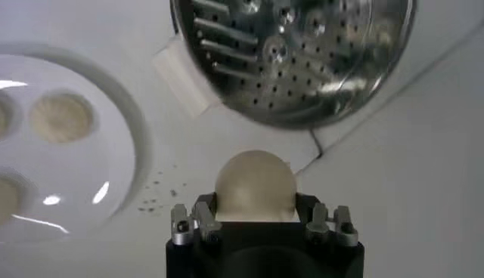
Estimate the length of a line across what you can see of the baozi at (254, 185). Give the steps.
Physical span ≈ 7.5 cm
Endpoints: (215, 185), (296, 186)
Apparent span = √((296 − 215)² + (186 − 185)²) = 81 px
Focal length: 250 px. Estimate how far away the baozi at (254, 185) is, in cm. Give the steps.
Depth = focal length × physical span / apparent span = 250 × 7.5 / 81 = 23.1 cm
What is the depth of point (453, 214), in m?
0.783
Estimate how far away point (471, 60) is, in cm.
62.2
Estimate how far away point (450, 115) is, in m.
0.648
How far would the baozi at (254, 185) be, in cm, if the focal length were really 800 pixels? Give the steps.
Depth = focal length × physical span / apparent span = 800 × 7.5 / 81 = 74.1 cm
